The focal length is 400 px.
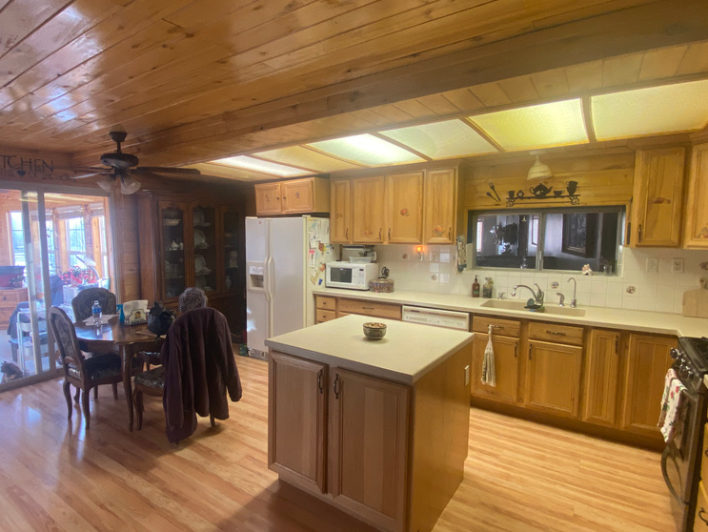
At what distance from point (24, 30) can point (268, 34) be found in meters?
0.93

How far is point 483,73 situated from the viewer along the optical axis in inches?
70.2

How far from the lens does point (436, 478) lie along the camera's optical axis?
2.20 metres

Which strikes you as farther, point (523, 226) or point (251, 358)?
point (251, 358)

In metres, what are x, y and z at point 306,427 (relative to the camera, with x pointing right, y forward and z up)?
(-0.28, 2.23, -0.92)

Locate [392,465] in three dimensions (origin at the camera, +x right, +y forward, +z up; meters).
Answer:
(0.17, 1.98, -0.98)

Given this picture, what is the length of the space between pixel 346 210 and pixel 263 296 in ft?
4.79

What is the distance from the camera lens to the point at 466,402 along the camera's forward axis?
101 inches

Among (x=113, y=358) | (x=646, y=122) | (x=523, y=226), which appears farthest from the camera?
(x=523, y=226)

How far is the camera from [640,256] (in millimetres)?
3581

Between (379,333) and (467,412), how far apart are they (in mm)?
798

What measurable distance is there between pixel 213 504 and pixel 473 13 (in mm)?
2694

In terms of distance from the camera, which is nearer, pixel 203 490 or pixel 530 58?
pixel 530 58

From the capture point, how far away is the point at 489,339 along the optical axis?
11.6 ft

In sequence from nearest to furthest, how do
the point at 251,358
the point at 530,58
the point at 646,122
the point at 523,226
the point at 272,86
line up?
the point at 530,58 → the point at 272,86 → the point at 646,122 → the point at 523,226 → the point at 251,358

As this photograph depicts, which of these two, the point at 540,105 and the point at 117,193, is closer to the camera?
the point at 540,105

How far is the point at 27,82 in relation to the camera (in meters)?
1.91

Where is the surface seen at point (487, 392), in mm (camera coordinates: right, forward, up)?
(1135, 3628, -1107)

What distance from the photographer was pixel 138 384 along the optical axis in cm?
288

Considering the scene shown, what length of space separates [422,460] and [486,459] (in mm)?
1115

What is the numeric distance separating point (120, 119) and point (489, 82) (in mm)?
2412

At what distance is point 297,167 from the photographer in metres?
4.03

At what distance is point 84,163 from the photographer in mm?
3941
